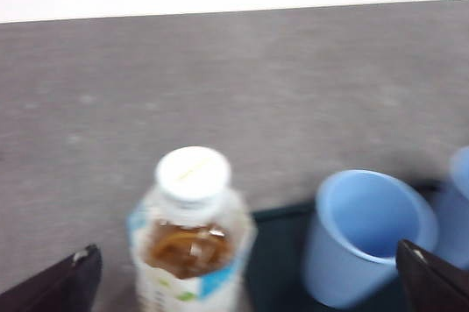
### How far to the left or right of where the gripper is pointing is the pale bottle at (x=189, y=280)? Give it in cm. Round it. Answer in JSON. Count right as positive.
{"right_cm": -3}

### In the wrist-mounted camera's picture, how far above or below the tool's aim does the pale bottle at (x=189, y=280) appear? Give it in cm. Round it. Answer in JSON. Use signs: + is up.
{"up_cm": -5}

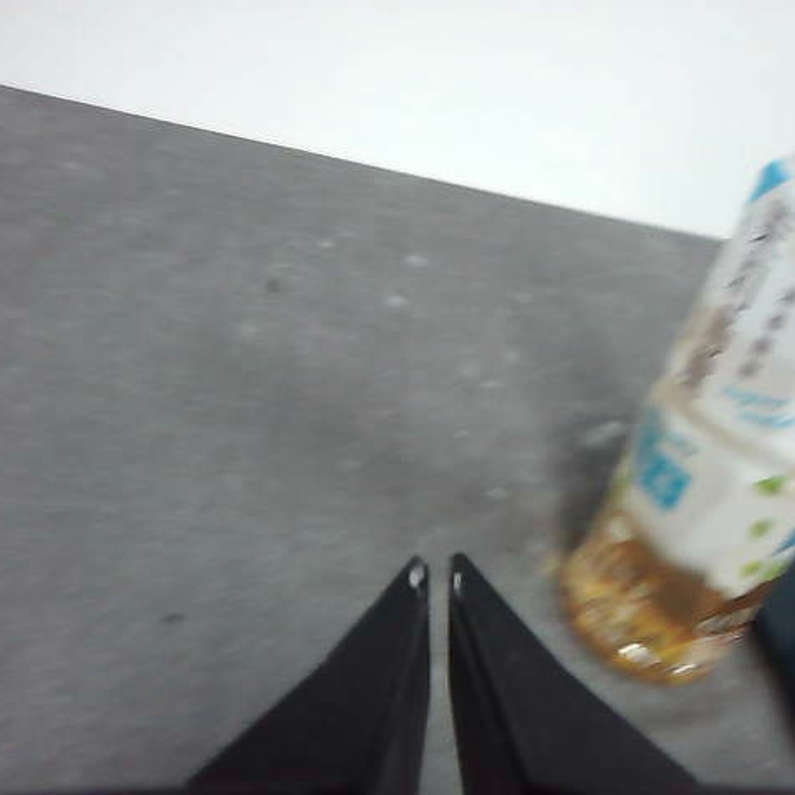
### How far to the left or right of where the gripper is pointing is the pale bottle? Give it in cm. Round it. Answer in JSON. Positive means right.
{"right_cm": 9}

